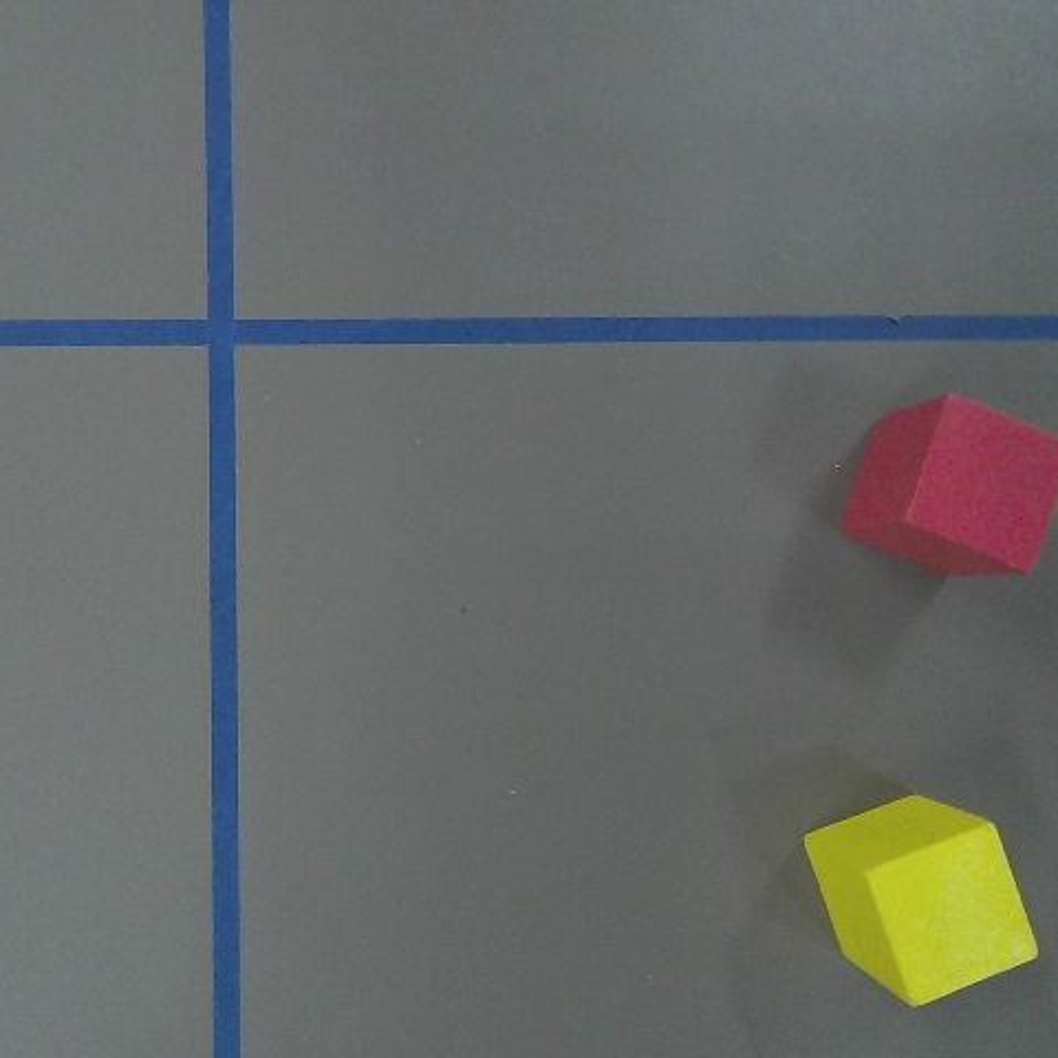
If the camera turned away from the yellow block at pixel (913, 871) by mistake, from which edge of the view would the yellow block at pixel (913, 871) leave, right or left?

right

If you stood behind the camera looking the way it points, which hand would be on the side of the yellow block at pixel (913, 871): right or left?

right

